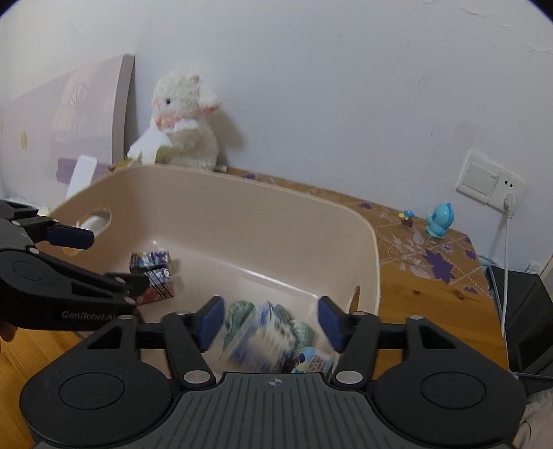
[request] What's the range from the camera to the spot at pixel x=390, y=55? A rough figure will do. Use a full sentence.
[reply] In camera coordinates, the spot at pixel x=390, y=55 has a depth of 13 inches.
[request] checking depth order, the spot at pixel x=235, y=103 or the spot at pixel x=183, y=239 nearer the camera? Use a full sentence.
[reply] The spot at pixel x=235, y=103 and the spot at pixel x=183, y=239 differ in depth, and the closer of them is the spot at pixel x=183, y=239.
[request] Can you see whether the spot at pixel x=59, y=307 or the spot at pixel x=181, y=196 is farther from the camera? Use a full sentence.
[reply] Of the spot at pixel x=59, y=307 and the spot at pixel x=181, y=196, the one farther from the camera is the spot at pixel x=181, y=196.
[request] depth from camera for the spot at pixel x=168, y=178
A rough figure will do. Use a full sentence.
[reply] From where the picture was taken, the spot at pixel x=168, y=178 is about 11 inches away.
